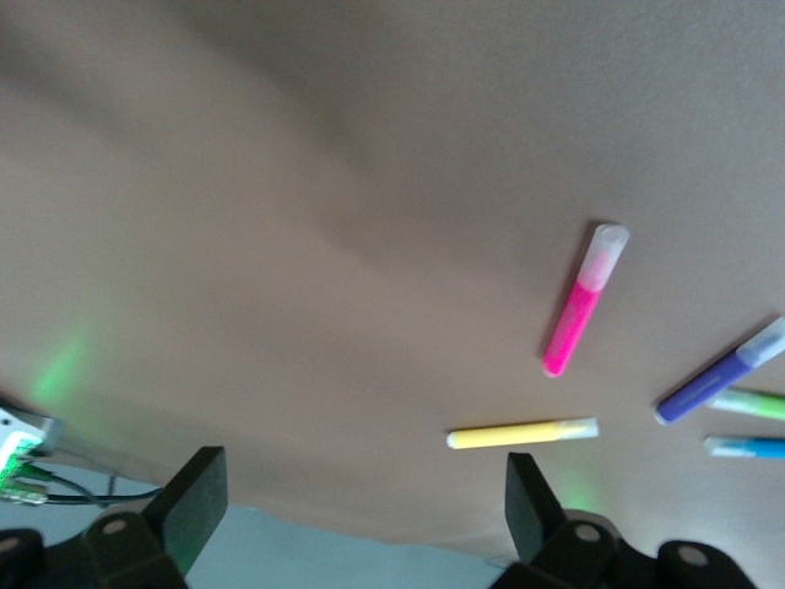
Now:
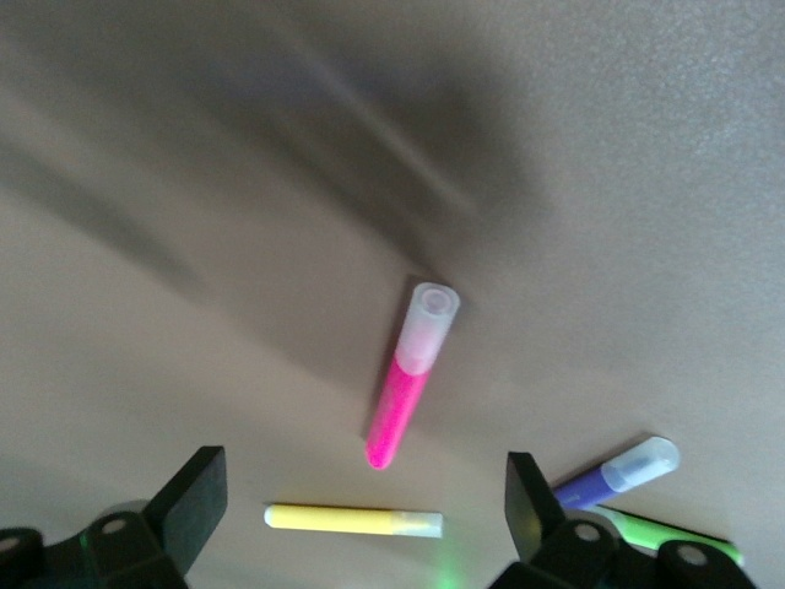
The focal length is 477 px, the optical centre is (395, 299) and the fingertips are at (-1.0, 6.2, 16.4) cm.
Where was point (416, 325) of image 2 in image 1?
[598, 255]
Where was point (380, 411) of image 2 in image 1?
[562, 325]
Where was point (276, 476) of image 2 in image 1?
[462, 403]
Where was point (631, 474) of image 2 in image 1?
[763, 350]
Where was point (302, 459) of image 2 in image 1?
[486, 383]
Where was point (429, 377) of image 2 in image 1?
[604, 292]
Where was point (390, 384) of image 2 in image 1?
[572, 303]
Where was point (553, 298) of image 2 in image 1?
[702, 219]
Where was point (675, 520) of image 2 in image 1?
out of view
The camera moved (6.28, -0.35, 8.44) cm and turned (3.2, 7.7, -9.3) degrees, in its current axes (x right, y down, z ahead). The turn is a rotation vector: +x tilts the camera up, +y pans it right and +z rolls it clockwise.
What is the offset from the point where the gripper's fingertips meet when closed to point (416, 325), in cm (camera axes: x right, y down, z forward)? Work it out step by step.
In image 1: (598, 255)
Lens distortion: small
With the camera's turn undone = (598, 255) rotated by (-3.2, -7.7, 9.3) degrees = (528, 310)
Shift in x = 528 - 416 = 112 px
Pixels from centre = 528 - 395 = 133 px
Depth = (focal length · move right - pixels from centre · move ahead) / shift = (477 · 6.28 - 133 · 8.44) / 112 = (2995.56 - 1122.52) / 112 = 1873.04 / 112 = 16.7 cm
Right of the camera = (x - centre x) · depth / focal length = (416 - 395) · 16.7 / 477 = 0.7 cm
Down from the camera = (y - centre y) · depth / focal length = (325 - 299) · 16.7 / 477 = 0.9 cm
Offset = (right, down, depth) - fingertips = (0.7, 0.9, 16.7) - (-1.0, 6.2, 16.4) = (1.7, -5.3, 0.3) cm
If I closed now, would that point be between the fingertips? no
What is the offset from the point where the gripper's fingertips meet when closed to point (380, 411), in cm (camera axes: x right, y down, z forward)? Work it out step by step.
In image 1: (562, 325)
Lens distortion: small
With the camera's turn undone = (562, 325) rotated by (-3.2, -7.7, 9.3) degrees = (486, 371)
Shift in x = 486 - 380 = 106 px
Pixels from centre = 486 - 395 = 91 px
Depth = (focal length · move right - pixels from centre · move ahead) / shift = (477 · 6.28 - 91 · 8.44) / 106 = (2995.56 - 768.04) / 106 = 2227.52 / 106 = 21.0 cm
Right of the camera = (x - centre x) · depth / focal length = (380 - 395) · 21.0 / 477 = -0.7 cm
Down from the camera = (y - centre y) · depth / focal length = (411 - 299) · 21.0 / 477 = 4.9 cm
Offset = (right, down, depth) - fingertips = (-0.7, 4.9, 21.0) - (-1.0, 6.2, 16.4) = (0.3, -1.3, 4.6) cm
If I closed now, would that point be between the fingertips? no
